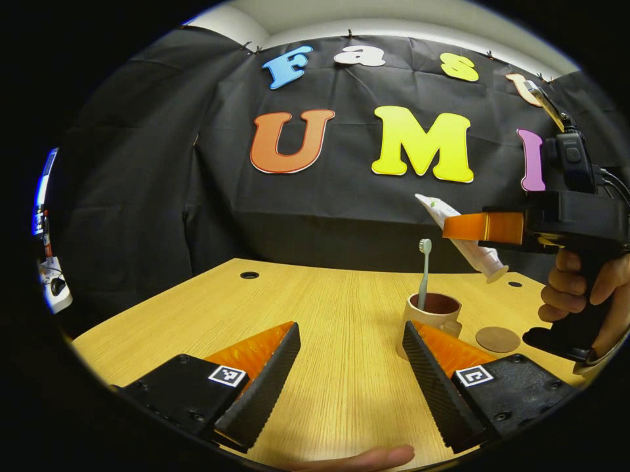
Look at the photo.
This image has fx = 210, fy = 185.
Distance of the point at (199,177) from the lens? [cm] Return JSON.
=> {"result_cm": 67.4}
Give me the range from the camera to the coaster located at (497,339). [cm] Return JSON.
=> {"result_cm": 19.6}
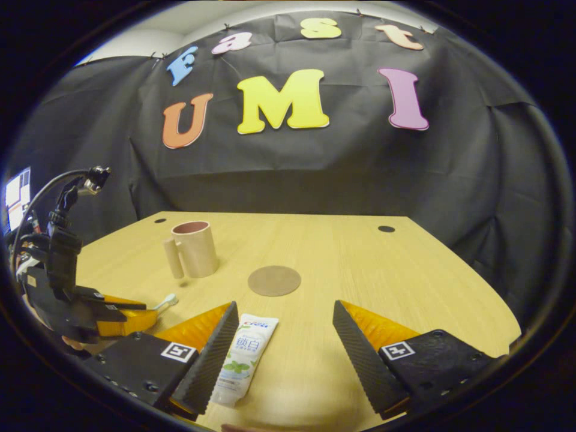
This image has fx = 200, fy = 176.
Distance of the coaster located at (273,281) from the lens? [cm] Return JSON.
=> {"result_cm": 32.8}
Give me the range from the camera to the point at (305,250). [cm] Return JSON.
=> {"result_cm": 44.2}
